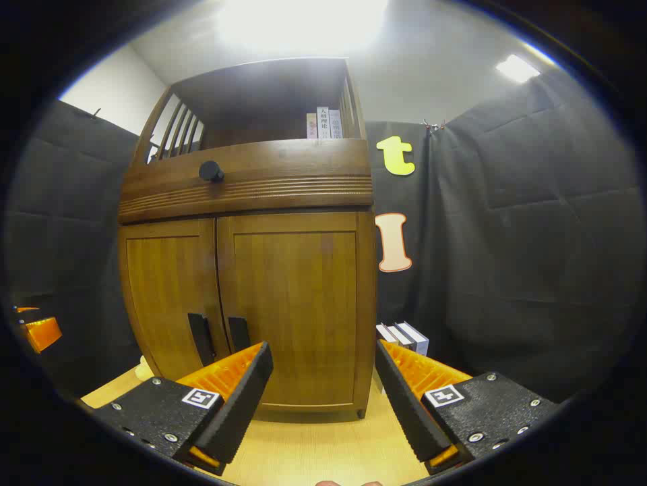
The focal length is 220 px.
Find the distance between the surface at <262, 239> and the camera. 14.5 in
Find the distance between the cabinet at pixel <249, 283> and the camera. 14.5 in
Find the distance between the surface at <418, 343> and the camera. 17.8 in
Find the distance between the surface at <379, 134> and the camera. 41.5 in
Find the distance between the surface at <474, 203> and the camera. 28.0 in
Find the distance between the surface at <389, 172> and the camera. 40.7 in
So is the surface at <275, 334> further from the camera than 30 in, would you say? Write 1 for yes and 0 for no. 0
